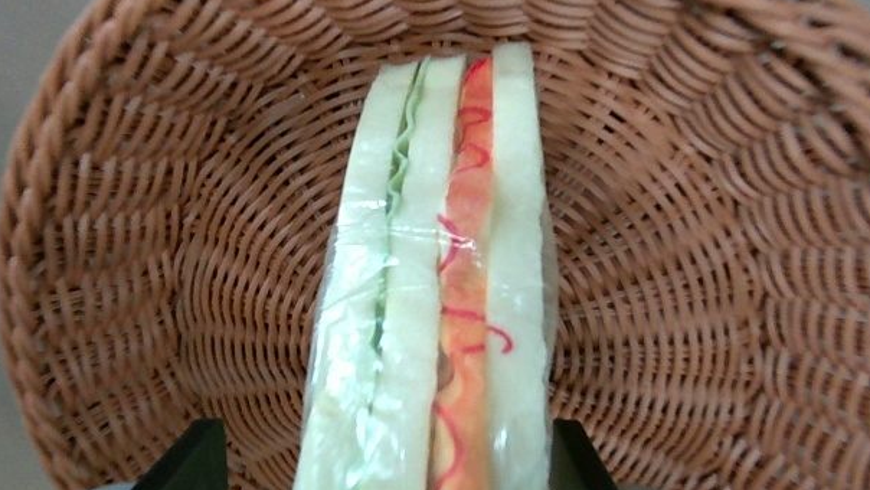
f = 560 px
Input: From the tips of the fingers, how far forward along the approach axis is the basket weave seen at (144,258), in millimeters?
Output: 53mm.
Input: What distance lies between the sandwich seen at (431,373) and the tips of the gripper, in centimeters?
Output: 6cm.
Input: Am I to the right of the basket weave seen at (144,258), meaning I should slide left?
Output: Yes.
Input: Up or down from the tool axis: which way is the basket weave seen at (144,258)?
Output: Up.
